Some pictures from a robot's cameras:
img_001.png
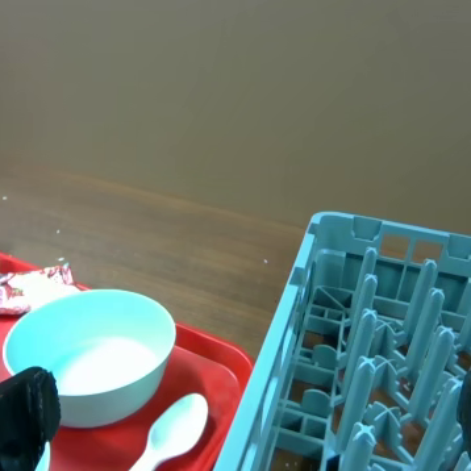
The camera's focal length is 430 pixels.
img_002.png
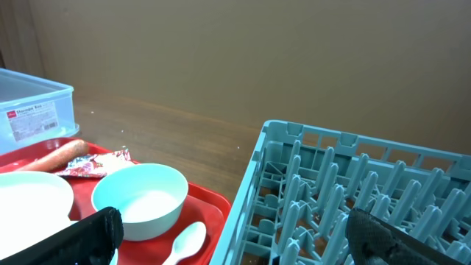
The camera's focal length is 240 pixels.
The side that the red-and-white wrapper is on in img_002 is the left.
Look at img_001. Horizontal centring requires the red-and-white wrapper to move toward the right.
